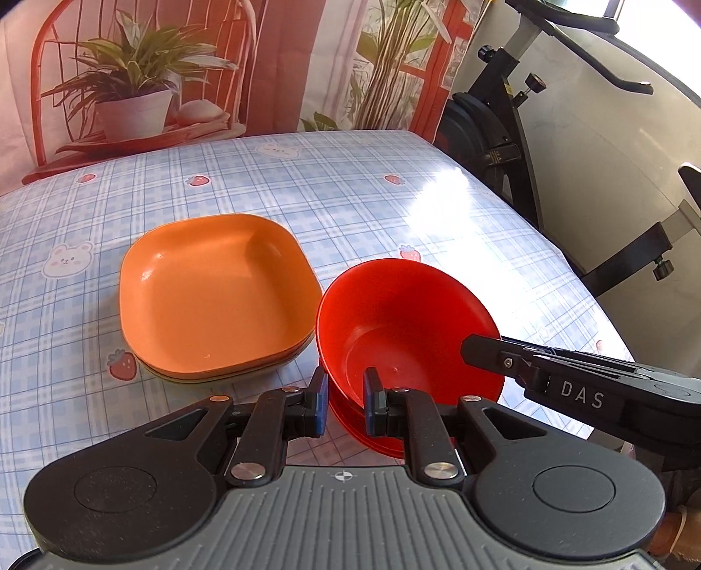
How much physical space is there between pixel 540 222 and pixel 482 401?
79.8cm

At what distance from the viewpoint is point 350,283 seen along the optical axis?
0.199m

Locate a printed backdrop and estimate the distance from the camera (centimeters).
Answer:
[175, 65], 39.1 centimeters

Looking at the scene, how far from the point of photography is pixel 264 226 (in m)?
0.280

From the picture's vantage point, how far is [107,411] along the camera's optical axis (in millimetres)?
183

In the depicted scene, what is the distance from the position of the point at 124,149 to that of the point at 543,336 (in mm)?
711

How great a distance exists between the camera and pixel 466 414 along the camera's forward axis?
8.5 cm

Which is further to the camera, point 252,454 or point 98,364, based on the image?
point 98,364

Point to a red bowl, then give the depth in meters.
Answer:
(407, 324), 0.224 meters

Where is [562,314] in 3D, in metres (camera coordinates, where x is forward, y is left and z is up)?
(0.356, -0.284, -0.023)

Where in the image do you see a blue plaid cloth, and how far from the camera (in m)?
[350, 197], 0.400 m

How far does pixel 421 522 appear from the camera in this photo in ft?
0.147

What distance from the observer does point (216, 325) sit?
0.778 feet

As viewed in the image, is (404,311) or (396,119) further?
(396,119)

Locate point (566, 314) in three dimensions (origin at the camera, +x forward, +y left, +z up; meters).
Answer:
(0.360, -0.294, -0.023)

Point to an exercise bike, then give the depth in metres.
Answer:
[522,146], 0.675 metres

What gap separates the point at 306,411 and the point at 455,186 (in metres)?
0.486

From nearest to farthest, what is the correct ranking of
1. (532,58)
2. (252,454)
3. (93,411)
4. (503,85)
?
(252,454) → (93,411) → (503,85) → (532,58)

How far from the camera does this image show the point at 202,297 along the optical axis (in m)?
0.248

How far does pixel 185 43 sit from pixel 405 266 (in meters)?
0.520

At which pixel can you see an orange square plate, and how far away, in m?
[215, 298], 0.251 m

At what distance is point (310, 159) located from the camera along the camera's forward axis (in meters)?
0.446
